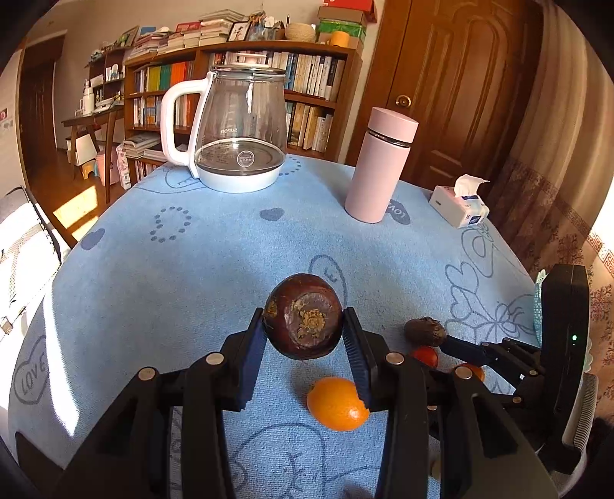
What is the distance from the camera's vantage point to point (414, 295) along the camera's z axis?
24.5 centimetres

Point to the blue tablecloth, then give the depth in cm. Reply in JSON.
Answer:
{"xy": [192, 276], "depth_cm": 20.4}

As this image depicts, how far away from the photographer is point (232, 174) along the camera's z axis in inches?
11.93

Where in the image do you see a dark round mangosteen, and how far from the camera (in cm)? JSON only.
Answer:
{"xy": [303, 316], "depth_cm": 10.4}

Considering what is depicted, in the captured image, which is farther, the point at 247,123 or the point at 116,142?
the point at 116,142

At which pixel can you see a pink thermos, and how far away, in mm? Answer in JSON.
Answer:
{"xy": [380, 165], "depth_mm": 279}

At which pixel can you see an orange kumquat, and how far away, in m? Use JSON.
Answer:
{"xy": [337, 403], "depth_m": 0.124}

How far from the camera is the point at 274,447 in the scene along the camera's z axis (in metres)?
0.117

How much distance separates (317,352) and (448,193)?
435 millimetres

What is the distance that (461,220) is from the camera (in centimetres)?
37.6

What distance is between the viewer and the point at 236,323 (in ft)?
0.600

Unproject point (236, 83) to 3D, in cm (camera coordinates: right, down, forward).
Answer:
(-8.9, -22.2, 24.2)

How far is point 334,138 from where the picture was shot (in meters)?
1.016

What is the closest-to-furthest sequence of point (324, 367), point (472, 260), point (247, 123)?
1. point (324, 367)
2. point (247, 123)
3. point (472, 260)

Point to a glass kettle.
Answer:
[240, 127]

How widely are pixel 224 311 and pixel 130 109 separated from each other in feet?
6.338

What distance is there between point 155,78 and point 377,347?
1861 millimetres

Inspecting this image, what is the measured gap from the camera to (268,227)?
0.909 ft

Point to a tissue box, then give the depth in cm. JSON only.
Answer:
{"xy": [459, 204], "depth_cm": 37.4}

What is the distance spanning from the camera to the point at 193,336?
16.4cm

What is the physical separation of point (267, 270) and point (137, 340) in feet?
0.460

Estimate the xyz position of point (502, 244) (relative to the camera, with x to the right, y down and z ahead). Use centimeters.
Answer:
(45.0, -2.0, 39.6)

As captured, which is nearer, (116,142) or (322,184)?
(322,184)
